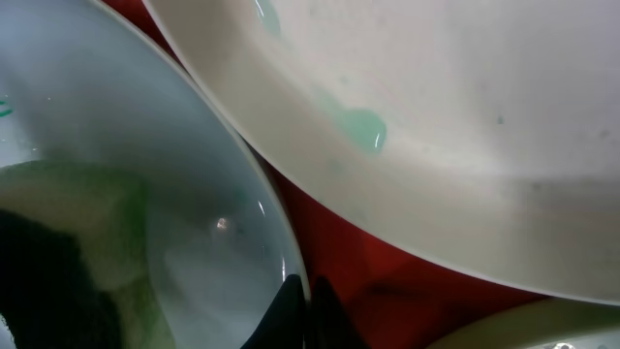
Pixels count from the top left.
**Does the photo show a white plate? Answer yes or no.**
Yes.

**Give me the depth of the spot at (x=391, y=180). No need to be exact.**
0.08m.

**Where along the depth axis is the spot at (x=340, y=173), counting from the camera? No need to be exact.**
0.07m.

